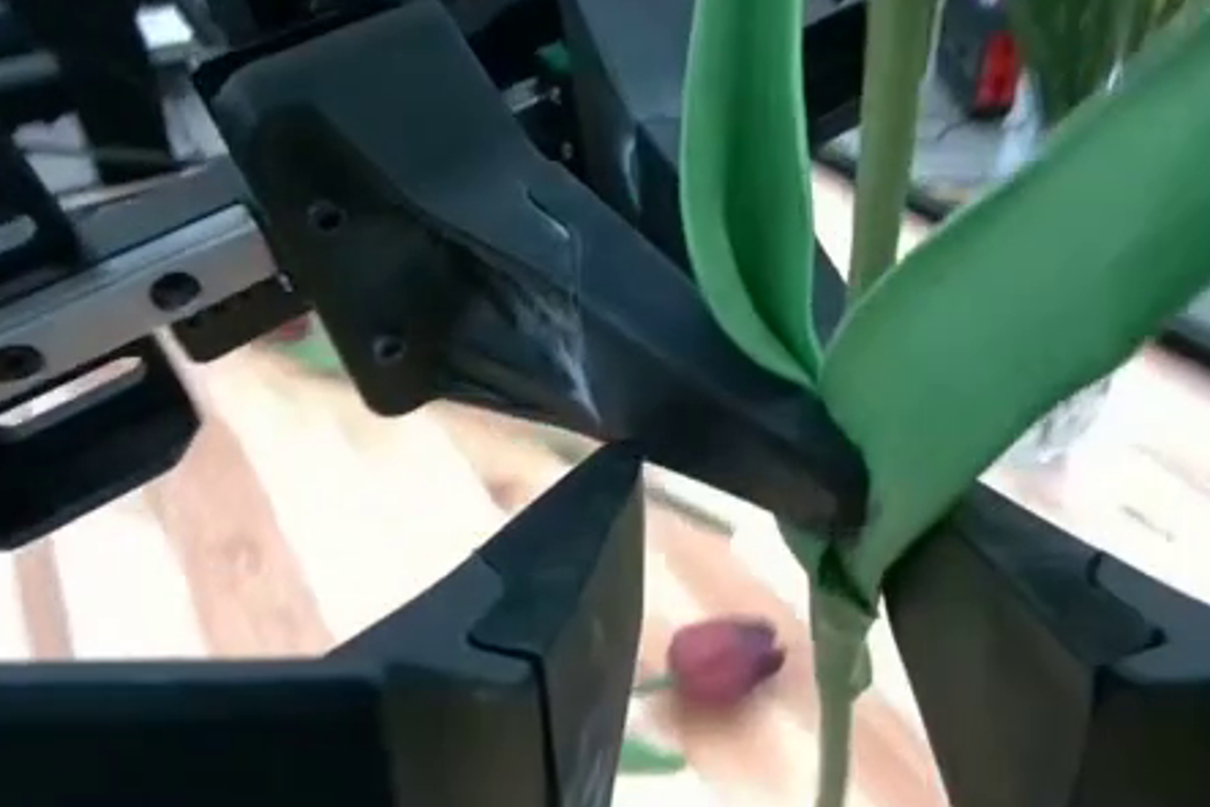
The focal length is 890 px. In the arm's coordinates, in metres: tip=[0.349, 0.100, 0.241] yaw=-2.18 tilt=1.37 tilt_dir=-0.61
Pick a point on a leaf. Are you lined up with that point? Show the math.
Leaf: pixel (1075, 216)
Spot straight below the gripper: (764, 474)
Error right in the image ~ 0.022 m
Error up in the image ~ -0.018 m (as if seen from straight overhead; perspective puts the point's pixel above the landing spot)
Image right, in the arm's axes = (cos(yaw), sin(yaw)) = (cos(-2.18), sin(-2.18)) = (-0.572, -0.820)
Image up, in the arm's axes = (-sin(yaw), cos(yaw)) = (0.820, -0.572)
Move = error right * image right + error up * image up = 0.022 * (-0.572, -0.820) + (-0.018) * (0.820, -0.572) = (-0.027, -0.008) m
Goal = tip + move = (0.349, 0.100) + (-0.027, -0.008) = (0.322, 0.092) m
Distance to move = sqrt((-0.027)**2 + (-0.008)**2) = 0.028 m
Lined up (within 0.02 m)? 0.028 >= 0.02, so no
